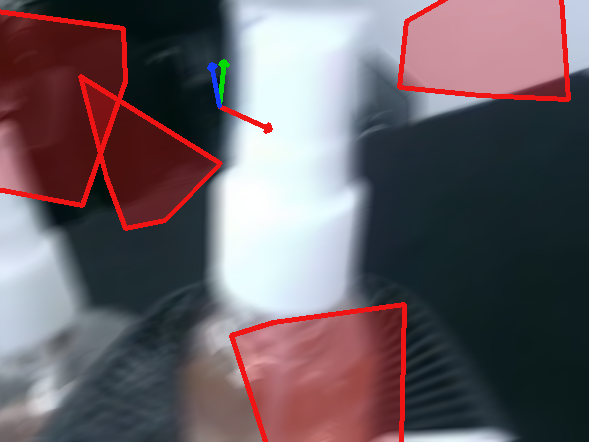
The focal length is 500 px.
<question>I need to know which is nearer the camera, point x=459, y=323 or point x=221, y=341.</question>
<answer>point x=221, y=341</answer>
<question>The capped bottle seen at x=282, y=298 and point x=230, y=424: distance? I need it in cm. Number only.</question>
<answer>3.2</answer>
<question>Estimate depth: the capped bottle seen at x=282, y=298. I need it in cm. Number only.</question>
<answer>9.7</answer>
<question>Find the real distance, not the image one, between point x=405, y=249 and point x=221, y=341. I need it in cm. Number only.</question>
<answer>18.4</answer>
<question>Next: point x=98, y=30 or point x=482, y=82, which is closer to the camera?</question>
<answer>point x=482, y=82</answer>
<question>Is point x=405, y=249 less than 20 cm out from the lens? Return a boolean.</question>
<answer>false</answer>
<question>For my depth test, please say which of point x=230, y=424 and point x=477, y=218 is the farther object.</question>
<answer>point x=477, y=218</answer>
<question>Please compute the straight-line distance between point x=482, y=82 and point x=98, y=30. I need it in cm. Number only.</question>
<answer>103.8</answer>
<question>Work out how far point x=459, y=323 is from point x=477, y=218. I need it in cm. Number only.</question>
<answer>7.1</answer>
